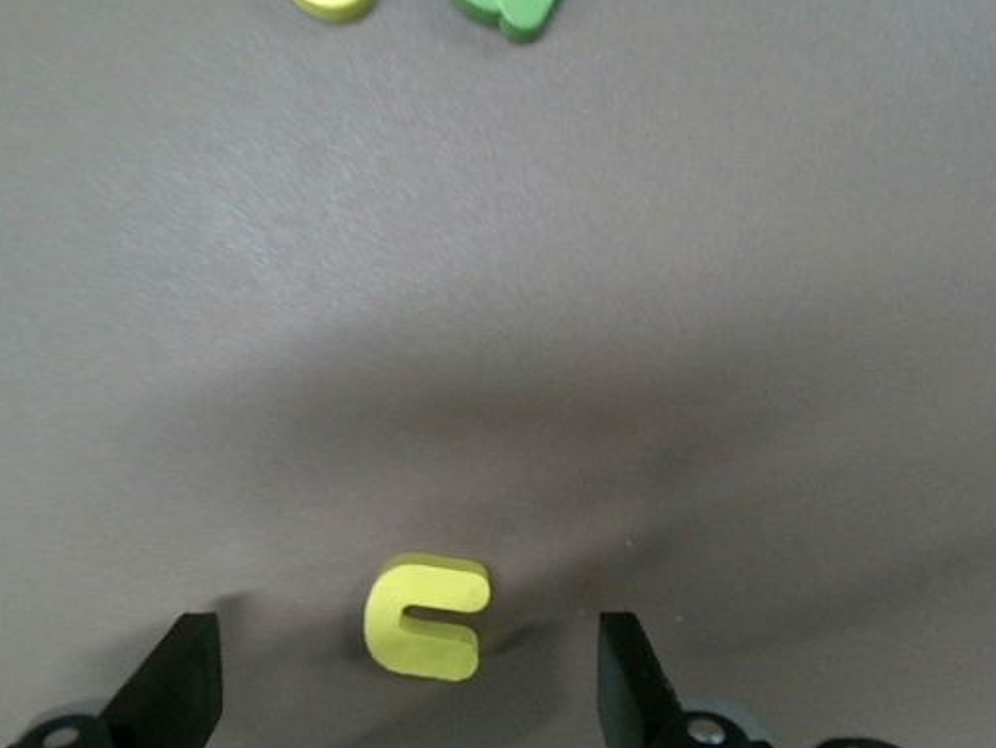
Q1. Along the gripper frame's vertical axis, how far is the teal letter from where the gripper points, in mm? Answer in JSON. Count down as positive.
A1. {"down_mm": -131}

Q2. Test item: indicate whether the teal letter is located left or right of the gripper. Answer in JSON.
A2. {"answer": "right"}

Q3. what depth is the teal letter at
Measure in mm. Answer in JSON.
A3. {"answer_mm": 147}

